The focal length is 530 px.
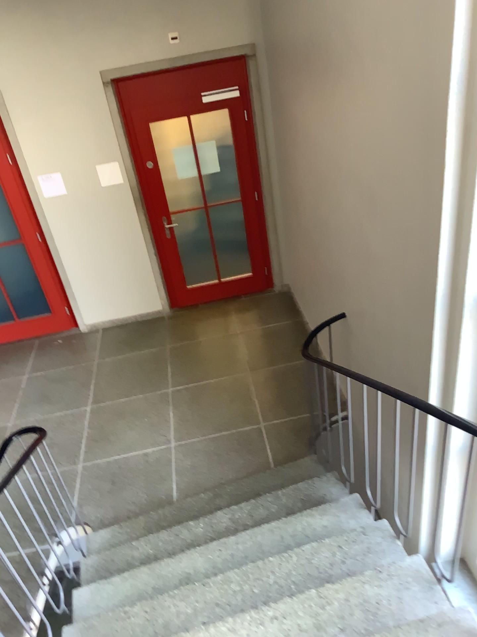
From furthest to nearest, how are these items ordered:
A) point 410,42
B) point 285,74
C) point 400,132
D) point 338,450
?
point 285,74 > point 338,450 > point 400,132 > point 410,42

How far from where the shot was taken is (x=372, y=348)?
316 cm

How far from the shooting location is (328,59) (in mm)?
2906

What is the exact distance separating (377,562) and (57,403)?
3.26 m

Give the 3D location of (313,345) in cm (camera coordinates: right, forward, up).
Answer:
(62, 446, -25)

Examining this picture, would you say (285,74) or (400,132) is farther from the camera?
(285,74)

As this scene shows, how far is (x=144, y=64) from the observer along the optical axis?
179 inches

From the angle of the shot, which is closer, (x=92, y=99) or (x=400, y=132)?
(x=400, y=132)

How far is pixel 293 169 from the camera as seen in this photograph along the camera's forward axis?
4426 mm

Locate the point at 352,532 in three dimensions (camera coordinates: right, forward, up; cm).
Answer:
(57, 266, -109)

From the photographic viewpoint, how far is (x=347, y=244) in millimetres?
3279

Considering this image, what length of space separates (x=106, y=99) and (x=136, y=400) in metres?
2.66

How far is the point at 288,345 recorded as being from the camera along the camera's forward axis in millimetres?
4977

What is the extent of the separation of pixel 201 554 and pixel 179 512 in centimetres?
64

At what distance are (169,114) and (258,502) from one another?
350cm

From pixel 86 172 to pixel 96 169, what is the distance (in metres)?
0.10

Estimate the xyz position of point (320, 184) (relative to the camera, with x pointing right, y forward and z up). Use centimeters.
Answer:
(55, 360, 90)

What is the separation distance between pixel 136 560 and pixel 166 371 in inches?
88.1

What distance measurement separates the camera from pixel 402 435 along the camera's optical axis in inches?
99.3

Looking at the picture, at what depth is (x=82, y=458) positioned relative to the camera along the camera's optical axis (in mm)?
4148

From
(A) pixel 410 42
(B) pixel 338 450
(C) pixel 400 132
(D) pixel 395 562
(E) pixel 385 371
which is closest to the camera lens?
(A) pixel 410 42

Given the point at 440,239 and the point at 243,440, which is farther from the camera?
the point at 243,440

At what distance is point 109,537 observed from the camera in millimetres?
3234
